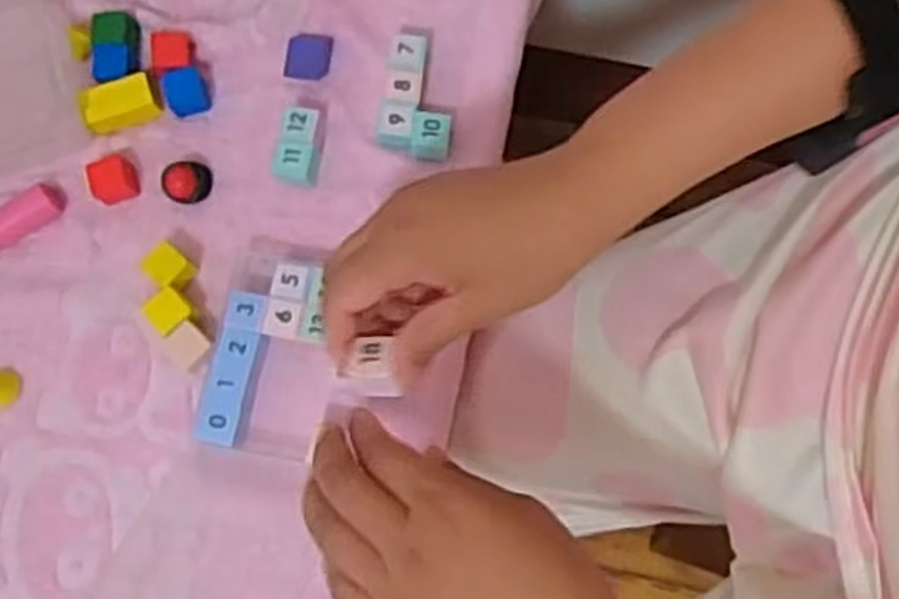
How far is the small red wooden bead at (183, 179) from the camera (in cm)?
55.5
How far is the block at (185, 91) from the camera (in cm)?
56.8
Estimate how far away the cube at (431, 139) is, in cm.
55.4
